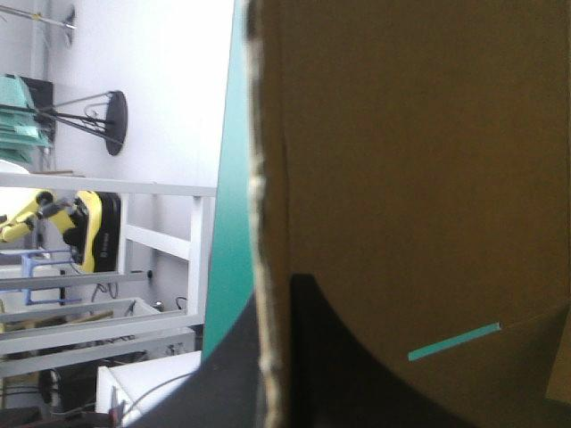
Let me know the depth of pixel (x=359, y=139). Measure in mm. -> roughly 167 mm
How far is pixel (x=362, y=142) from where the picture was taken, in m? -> roughly 0.167 m
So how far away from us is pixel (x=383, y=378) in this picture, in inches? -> roughly 2.8 in
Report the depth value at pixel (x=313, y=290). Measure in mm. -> roughly 105 mm
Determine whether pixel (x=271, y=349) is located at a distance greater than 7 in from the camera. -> no
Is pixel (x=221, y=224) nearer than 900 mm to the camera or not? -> yes
